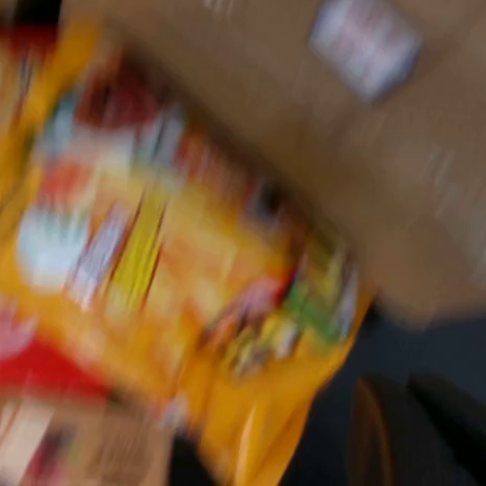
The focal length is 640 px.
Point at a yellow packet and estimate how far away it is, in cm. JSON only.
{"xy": [198, 304], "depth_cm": 28.2}
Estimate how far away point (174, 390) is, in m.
0.280
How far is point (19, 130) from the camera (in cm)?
29.1
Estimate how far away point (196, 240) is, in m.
0.286
